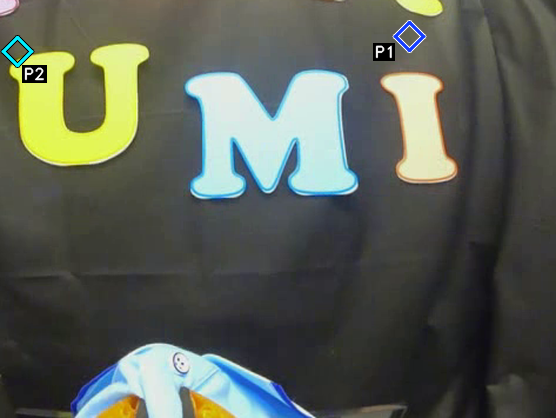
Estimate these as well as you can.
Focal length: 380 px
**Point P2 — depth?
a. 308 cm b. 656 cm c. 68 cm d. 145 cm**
c. 68 cm

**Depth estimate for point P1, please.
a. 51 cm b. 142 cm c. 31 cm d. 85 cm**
d. 85 cm

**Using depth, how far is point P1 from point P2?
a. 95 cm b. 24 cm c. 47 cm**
a. 95 cm

